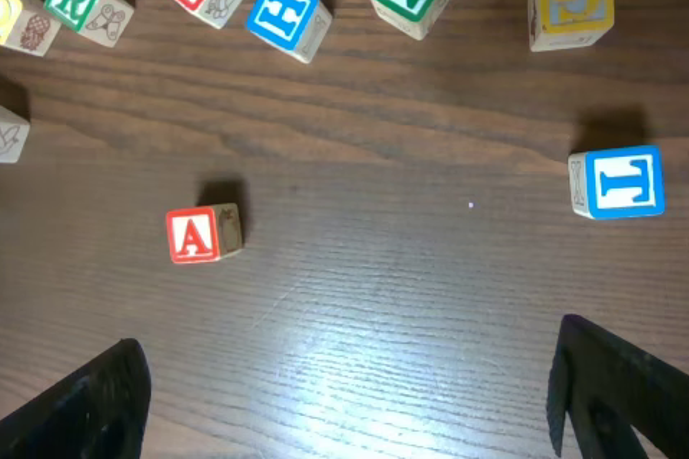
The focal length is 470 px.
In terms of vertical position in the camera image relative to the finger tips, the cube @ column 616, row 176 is further up.
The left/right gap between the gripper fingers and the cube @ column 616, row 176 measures 12 centimeters right.
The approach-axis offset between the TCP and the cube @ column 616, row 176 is 12 centimeters.
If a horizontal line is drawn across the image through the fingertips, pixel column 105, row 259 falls above it.
